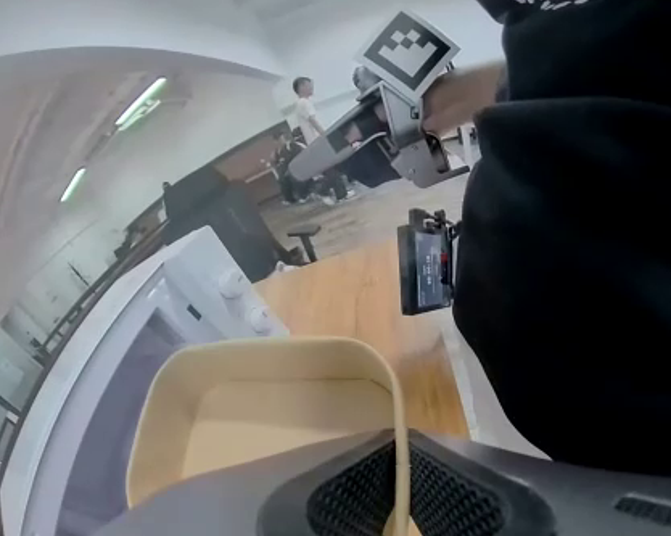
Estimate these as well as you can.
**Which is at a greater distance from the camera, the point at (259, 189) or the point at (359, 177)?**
the point at (259, 189)

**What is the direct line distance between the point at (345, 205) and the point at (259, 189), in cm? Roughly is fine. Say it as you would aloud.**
two hundred eighteen centimetres

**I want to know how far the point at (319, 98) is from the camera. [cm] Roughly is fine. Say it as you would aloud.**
four hundred eighteen centimetres

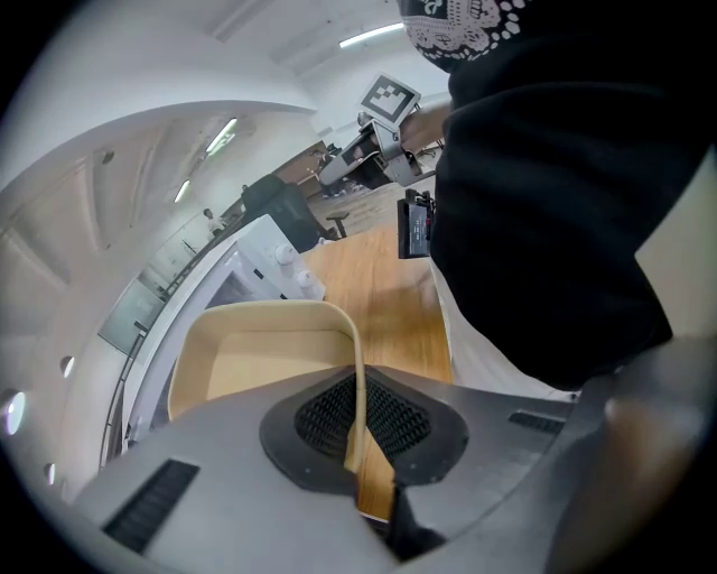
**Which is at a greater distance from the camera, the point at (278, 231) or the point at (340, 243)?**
the point at (340, 243)

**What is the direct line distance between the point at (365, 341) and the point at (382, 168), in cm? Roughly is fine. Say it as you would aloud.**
thirty-two centimetres

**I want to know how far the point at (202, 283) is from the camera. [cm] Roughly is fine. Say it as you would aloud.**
twenty centimetres

